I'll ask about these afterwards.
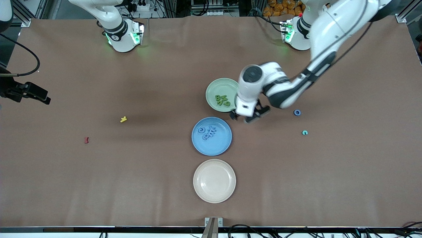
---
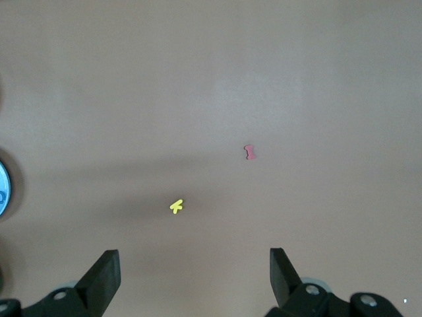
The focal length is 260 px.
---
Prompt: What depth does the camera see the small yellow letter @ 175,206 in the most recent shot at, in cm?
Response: Approximately 59.3 cm.

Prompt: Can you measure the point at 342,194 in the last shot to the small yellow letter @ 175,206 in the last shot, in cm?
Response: Approximately 39.2 cm.

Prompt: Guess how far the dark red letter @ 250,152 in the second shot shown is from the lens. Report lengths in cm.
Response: Approximately 58.2 cm.

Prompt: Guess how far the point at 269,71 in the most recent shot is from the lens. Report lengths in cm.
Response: Approximately 56.1 cm.

